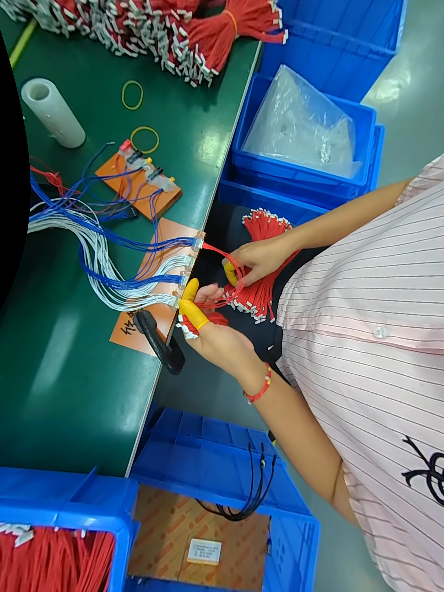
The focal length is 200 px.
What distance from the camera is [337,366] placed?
0.229m

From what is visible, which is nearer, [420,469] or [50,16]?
[420,469]

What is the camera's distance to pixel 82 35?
358 millimetres

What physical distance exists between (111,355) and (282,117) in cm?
81.3

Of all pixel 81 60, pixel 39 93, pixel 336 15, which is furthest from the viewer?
pixel 336 15

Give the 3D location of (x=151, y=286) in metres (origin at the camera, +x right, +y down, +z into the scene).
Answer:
(-0.104, -0.014, 0.293)

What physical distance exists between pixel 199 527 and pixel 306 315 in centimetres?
79.9

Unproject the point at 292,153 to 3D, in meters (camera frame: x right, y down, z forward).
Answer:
(0.237, -0.479, 0.674)

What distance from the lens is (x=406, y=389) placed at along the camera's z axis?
0.603 feet

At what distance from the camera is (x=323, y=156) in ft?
2.266

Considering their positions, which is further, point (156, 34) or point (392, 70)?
point (392, 70)

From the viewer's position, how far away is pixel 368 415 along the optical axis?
0.642ft

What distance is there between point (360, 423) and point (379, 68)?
1.323 meters

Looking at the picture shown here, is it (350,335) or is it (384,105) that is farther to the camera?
(384,105)

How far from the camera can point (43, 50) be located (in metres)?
0.377

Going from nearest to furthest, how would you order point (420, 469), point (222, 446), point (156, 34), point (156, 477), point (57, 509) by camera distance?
1. point (420, 469)
2. point (57, 509)
3. point (156, 34)
4. point (156, 477)
5. point (222, 446)

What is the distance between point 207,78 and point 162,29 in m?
0.089

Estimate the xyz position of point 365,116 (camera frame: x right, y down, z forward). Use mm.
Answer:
(479, -597, 668)

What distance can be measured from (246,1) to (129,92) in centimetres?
26.0

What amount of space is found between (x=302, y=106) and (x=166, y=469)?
1162 mm

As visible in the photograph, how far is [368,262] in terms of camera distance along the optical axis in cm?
23.8

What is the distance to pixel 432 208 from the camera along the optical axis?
204mm

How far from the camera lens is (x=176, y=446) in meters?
0.673
